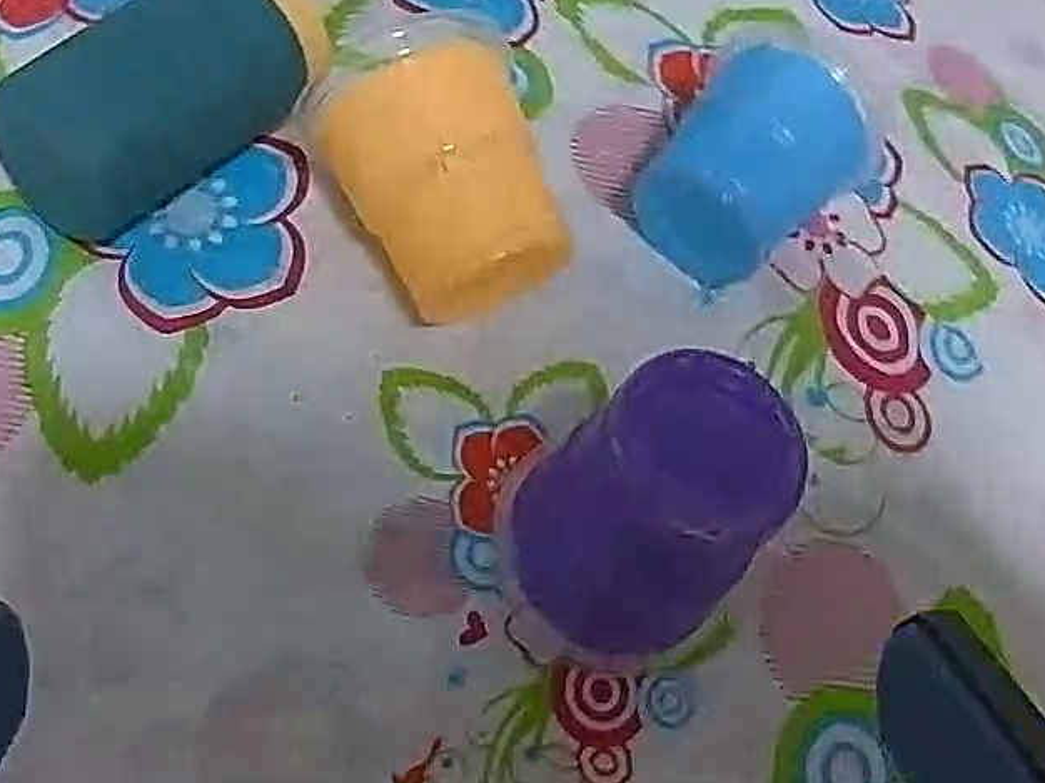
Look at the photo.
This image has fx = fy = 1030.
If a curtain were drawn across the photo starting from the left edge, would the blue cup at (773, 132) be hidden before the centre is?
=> no
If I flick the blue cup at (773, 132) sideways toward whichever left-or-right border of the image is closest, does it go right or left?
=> right
